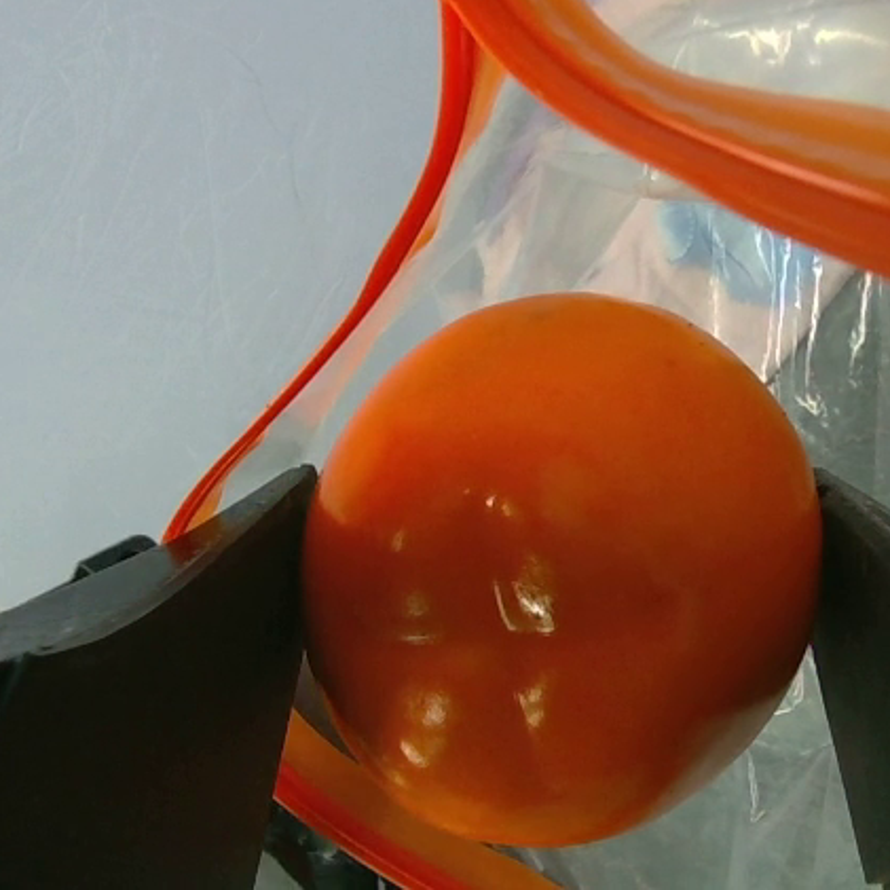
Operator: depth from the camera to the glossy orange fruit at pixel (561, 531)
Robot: 10.1 centimetres
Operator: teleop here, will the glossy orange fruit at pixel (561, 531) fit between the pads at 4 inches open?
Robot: yes
